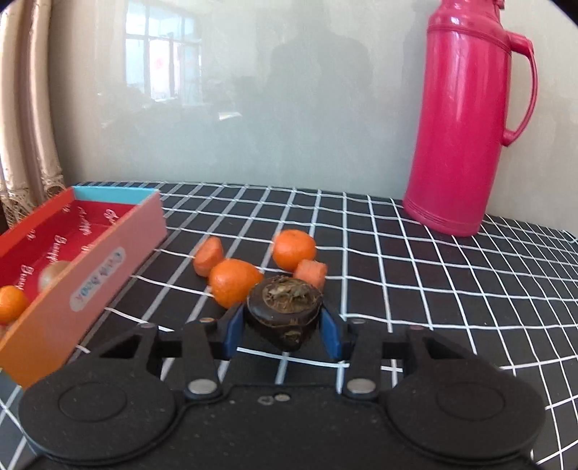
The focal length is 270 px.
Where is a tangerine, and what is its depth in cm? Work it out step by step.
Position in the image: (233, 278)
Endpoints: (215, 300), (247, 262)
Apparent size = √((247 − 215)² + (300 − 262)²) = 50 px
Physical size ≈ 3.7 cm
Distance from the camera = focal length × physical size / apparent size = 270 × 3.7 / 50 = 20.0 cm
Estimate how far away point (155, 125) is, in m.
0.44
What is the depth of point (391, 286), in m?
0.24
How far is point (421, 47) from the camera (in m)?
0.29
